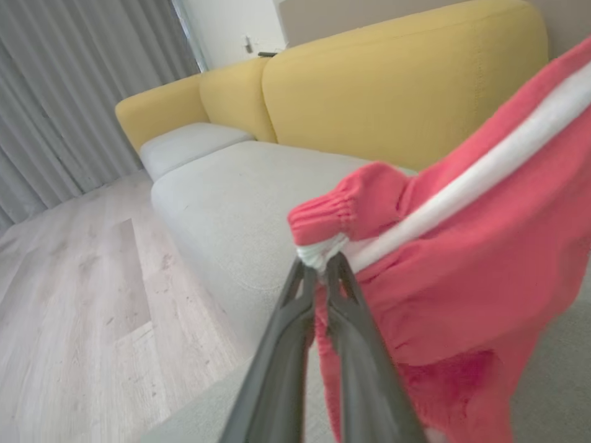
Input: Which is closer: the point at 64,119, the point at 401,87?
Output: point at 401,87
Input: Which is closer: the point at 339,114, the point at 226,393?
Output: point at 226,393
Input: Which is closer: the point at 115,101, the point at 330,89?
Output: point at 330,89
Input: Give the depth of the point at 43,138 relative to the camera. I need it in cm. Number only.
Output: 281.5
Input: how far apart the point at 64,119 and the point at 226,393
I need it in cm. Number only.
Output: 337.7
